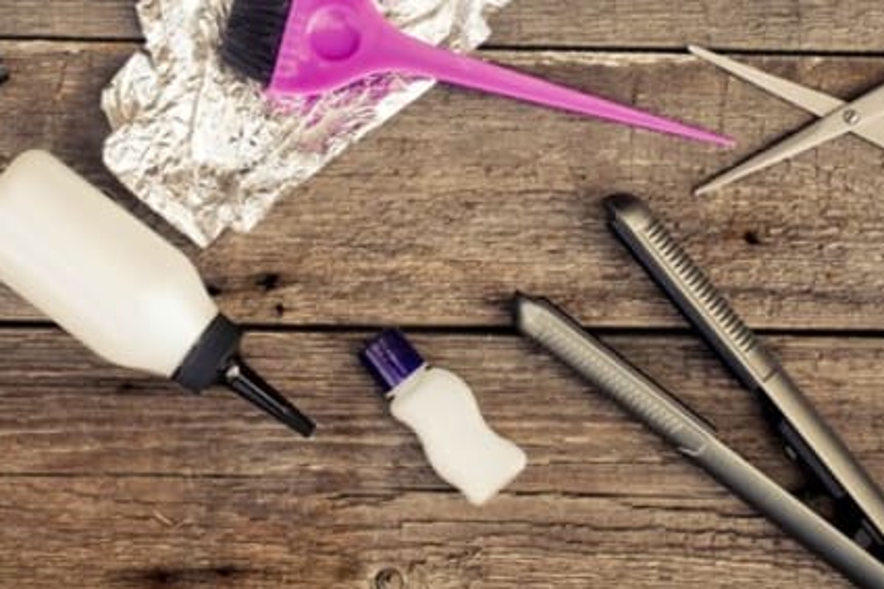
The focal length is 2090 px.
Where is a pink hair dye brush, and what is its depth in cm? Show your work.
Pixel: (360, 44)
Edge pixels: (231, 11), (726, 140)
Size in pixels = sqrt((726 - 231)^2 + (140 - 11)^2) = 512 px
Actual size: about 20.3 cm
Distance = focal length * actual size / size in pixels = 2090 * 20.3 / 512 = 82.9 cm
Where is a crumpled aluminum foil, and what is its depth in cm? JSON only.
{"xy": [229, 115], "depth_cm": 85.0}
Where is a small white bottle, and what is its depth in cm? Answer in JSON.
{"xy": [109, 282], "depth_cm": 79.8}
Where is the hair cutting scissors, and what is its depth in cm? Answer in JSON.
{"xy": [878, 105], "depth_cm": 85.5}
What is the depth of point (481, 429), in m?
0.832
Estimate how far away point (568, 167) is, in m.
0.859
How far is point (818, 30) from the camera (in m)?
0.869
